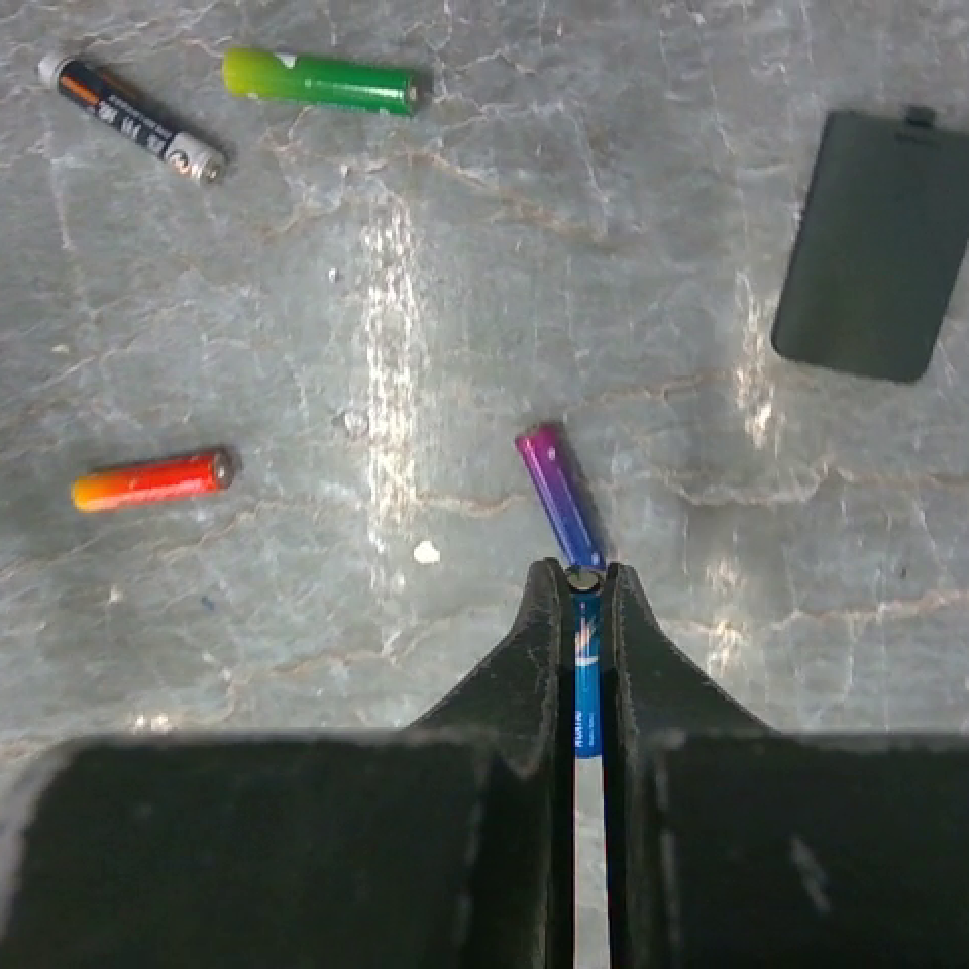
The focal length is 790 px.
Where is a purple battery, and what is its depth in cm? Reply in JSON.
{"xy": [544, 449], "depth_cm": 20.0}
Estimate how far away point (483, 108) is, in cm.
18.3
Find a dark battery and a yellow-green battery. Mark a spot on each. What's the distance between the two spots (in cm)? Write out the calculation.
Dark battery: pixel (93, 89), depth ≈ 18.0 cm
Yellow-green battery: pixel (305, 79), depth ≈ 17.6 cm
Gap across the image ≈ 5.0 cm
Depth gap = 18.0 − 17.6 = 0.4 cm
Distance = √(gap across the image² + depth gap²) = √(5.0² + 0.4²) = 5.0 cm
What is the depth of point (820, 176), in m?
0.178
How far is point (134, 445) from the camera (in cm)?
21.8
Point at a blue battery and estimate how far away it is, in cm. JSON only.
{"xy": [588, 584], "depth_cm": 13.5}
